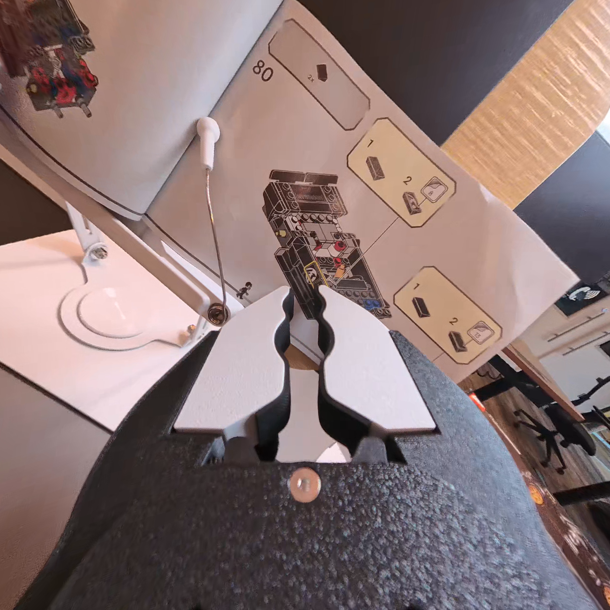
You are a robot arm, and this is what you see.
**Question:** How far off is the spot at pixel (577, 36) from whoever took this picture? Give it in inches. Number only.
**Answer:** 4.7

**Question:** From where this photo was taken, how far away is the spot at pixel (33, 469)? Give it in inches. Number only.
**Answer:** 6.6

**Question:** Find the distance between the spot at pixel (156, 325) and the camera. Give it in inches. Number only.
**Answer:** 10.8

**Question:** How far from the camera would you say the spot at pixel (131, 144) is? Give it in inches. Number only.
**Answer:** 4.4

